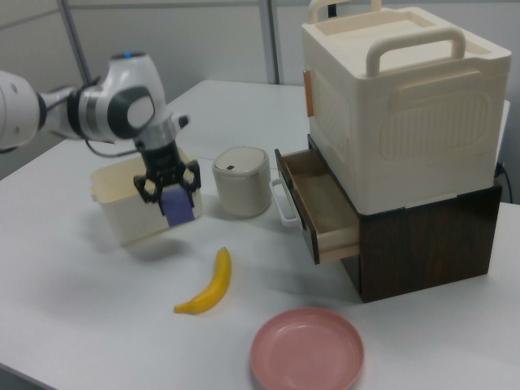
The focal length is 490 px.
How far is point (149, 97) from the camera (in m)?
0.882
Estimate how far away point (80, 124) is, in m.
0.856
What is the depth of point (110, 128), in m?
0.836
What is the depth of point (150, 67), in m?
0.902
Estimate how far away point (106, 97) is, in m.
0.831
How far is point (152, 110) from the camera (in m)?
0.894
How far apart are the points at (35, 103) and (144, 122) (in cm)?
23.1
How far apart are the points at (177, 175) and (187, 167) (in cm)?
2.9
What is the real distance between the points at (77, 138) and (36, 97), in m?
0.233
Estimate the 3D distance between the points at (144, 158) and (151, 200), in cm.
10.7
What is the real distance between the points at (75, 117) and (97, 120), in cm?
4.7
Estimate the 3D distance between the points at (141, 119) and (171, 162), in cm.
15.0
